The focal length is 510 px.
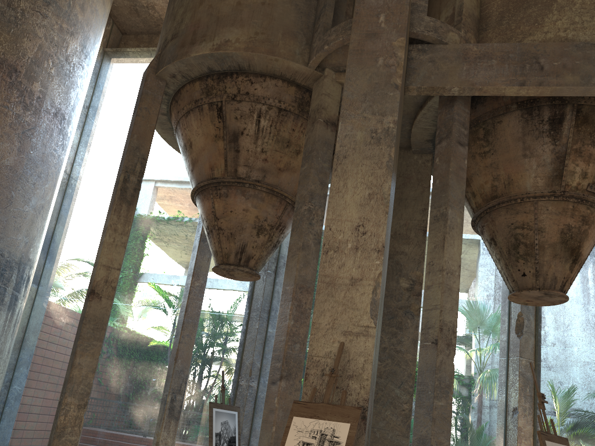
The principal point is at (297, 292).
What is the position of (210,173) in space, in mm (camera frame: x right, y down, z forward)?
(-1396, -1886, 8153)

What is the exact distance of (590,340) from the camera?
45.1 m

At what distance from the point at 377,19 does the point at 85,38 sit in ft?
23.5

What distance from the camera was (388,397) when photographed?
831 cm

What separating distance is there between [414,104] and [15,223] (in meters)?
7.01

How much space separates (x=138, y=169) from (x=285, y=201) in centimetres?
232

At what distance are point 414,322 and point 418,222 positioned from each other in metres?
1.77

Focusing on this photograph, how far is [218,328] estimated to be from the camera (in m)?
40.7

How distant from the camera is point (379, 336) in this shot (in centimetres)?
572

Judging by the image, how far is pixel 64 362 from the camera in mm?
34397

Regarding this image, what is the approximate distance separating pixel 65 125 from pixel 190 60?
3870 mm

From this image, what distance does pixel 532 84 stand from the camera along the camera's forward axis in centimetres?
624

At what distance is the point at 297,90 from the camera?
7813mm

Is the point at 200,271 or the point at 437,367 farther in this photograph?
the point at 200,271

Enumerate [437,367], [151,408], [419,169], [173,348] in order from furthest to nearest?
[151,408], [173,348], [419,169], [437,367]

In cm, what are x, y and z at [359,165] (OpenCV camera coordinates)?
(66, -133, 537)

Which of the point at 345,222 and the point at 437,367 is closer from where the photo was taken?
the point at 345,222

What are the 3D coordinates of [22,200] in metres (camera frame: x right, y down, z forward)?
(-4.84, -1.62, 8.98)

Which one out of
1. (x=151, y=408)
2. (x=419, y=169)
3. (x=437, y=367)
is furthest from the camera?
(x=151, y=408)

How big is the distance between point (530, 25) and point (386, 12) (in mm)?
2209

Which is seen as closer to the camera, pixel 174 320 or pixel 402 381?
pixel 402 381

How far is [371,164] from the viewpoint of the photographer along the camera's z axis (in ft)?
17.5

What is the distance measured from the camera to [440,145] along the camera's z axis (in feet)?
22.9
